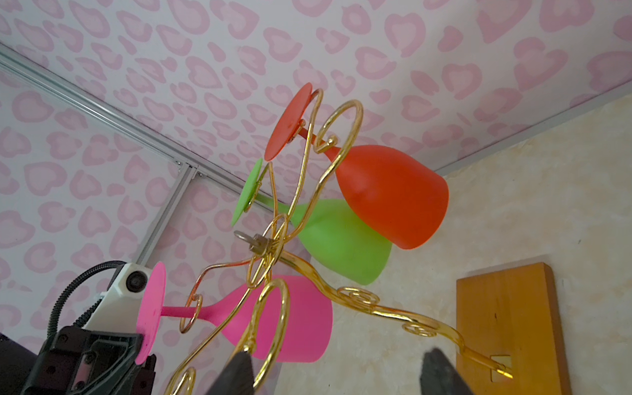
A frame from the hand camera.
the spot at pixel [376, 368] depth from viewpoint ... 56 cm
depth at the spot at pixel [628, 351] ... 30 cm
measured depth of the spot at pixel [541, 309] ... 35 cm
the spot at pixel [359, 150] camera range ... 32 cm
